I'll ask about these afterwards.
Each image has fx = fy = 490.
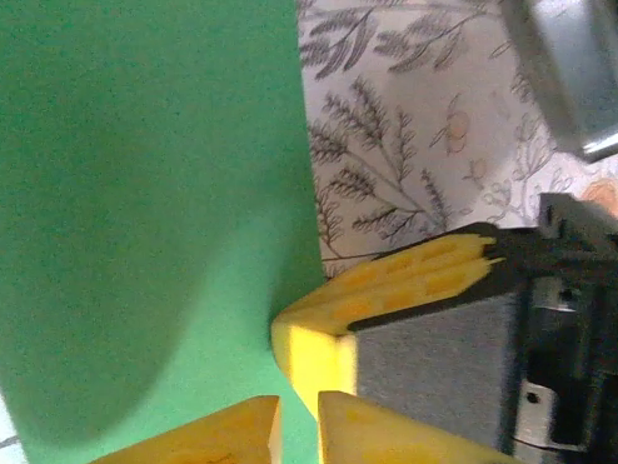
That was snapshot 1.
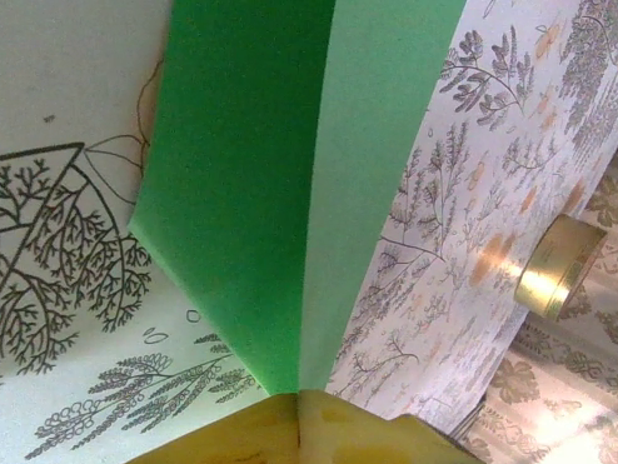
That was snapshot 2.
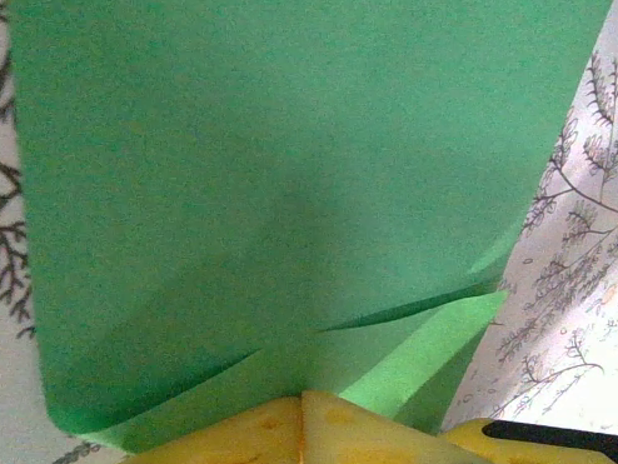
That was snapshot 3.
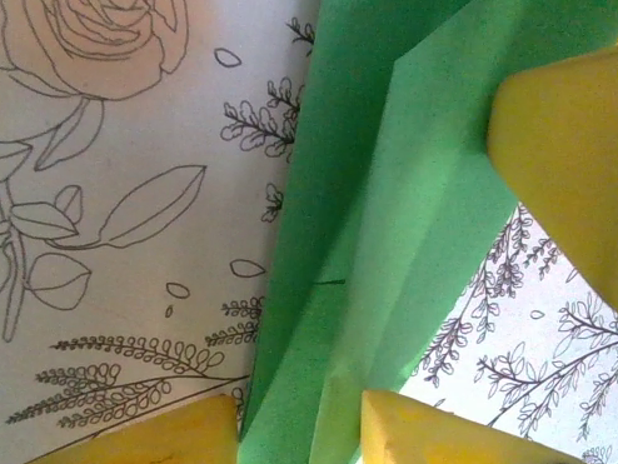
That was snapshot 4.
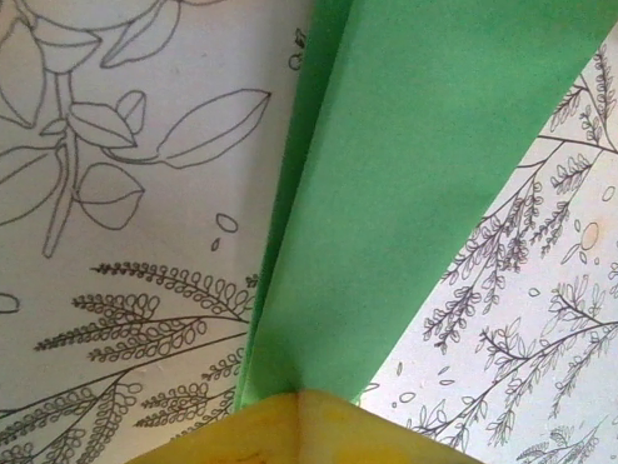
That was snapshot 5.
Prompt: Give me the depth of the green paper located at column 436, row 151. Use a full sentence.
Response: The z-distance from the camera to the green paper located at column 436, row 151 is 8.7 cm.

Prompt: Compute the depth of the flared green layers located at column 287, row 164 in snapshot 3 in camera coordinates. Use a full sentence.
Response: The distance between the camera and the flared green layers located at column 287, row 164 in snapshot 3 comes out to 6.6 cm.

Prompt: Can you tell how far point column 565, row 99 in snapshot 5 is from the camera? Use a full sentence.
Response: Along the camera's viewing axis, point column 565, row 99 in snapshot 5 is 12.5 cm out.

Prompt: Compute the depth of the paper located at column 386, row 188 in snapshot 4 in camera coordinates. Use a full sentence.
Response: The paper located at column 386, row 188 in snapshot 4 lies at roughly 9.5 cm from the camera.

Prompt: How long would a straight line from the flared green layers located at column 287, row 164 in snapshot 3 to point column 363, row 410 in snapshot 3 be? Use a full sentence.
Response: The flared green layers located at column 287, row 164 in snapshot 3 and point column 363, row 410 in snapshot 3 are 4.3 cm apart.

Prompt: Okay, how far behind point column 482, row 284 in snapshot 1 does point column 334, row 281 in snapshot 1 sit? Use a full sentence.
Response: Subtracting the depth of point column 482, row 284 in snapshot 1 from that of point column 334, row 281 in snapshot 1 gives 4.2 cm.

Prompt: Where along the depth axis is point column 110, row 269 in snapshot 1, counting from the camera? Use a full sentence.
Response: Seen from the camera, point column 110, row 269 in snapshot 1 lies at a depth of 11.4 cm.

